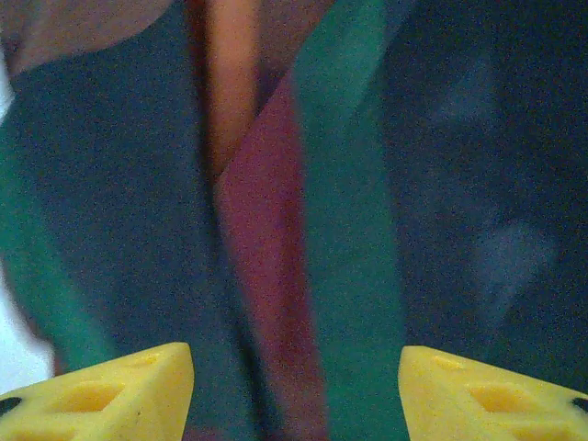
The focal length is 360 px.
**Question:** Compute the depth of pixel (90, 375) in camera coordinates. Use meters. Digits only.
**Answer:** 0.072

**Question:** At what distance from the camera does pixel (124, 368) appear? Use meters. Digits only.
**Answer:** 0.075

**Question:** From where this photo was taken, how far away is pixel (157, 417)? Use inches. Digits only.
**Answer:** 2.9

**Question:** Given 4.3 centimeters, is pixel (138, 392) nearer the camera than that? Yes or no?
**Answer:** No.

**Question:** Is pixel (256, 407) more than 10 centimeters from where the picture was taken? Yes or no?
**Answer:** Yes.

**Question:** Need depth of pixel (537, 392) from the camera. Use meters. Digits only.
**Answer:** 0.065

